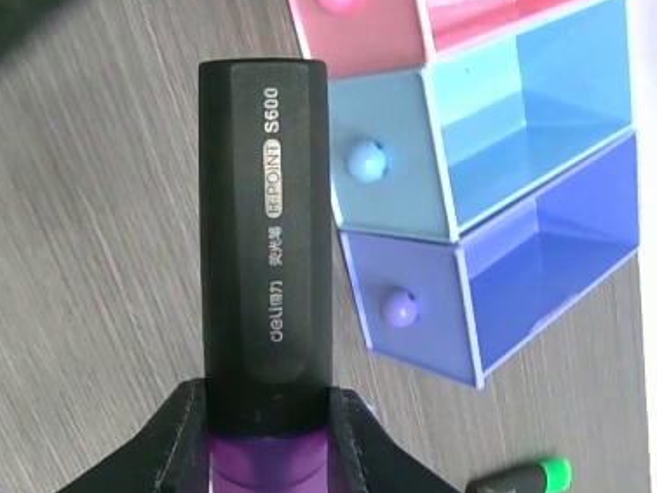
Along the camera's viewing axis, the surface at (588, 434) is 21.9 in out.
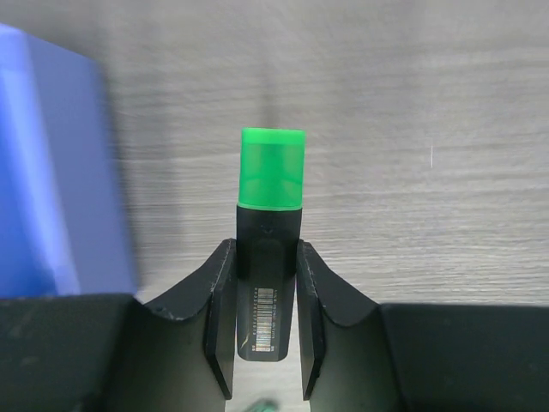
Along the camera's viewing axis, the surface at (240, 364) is 10.4 in out.
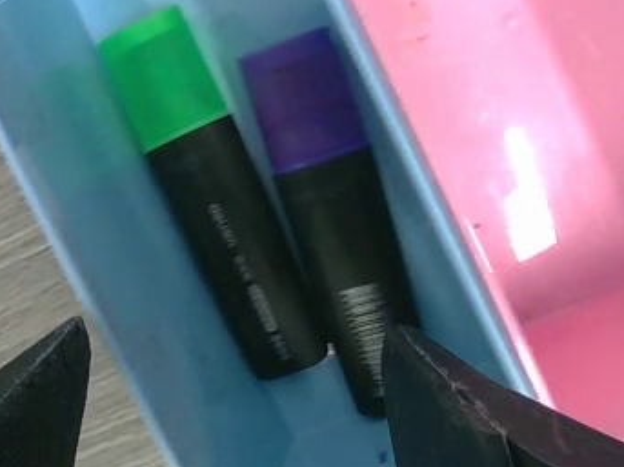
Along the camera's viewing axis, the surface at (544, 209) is 7.9 in out.
